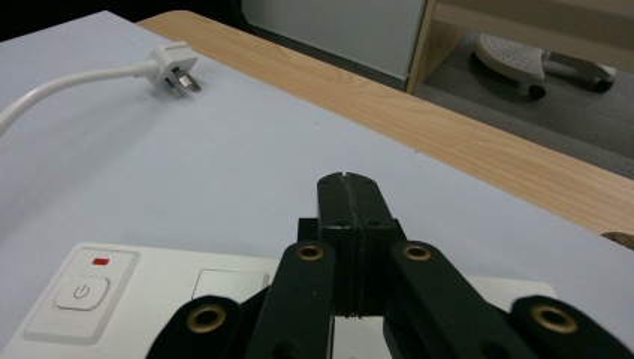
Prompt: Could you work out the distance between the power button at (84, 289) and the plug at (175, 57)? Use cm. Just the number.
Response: 18.6

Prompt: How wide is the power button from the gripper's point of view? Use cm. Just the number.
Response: 1.9

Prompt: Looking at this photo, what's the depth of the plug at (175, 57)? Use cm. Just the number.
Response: 25.3

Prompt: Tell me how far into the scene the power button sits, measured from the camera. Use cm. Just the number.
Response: 13.1

